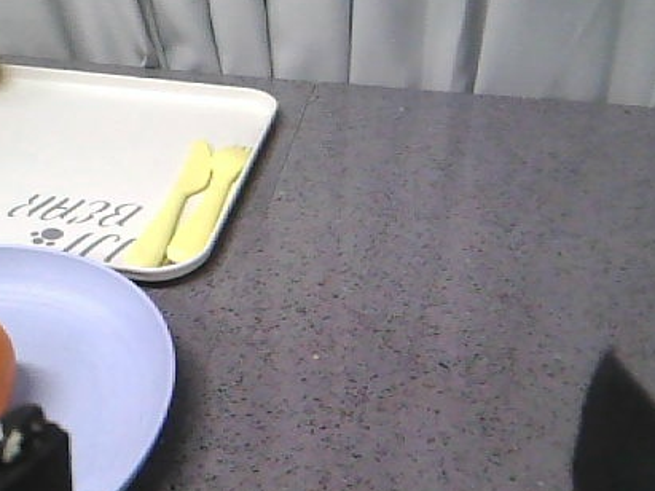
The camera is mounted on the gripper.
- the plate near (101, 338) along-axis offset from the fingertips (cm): 26.9
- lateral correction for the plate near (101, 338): left
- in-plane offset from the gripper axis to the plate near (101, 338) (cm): left 11.0, down 12.2
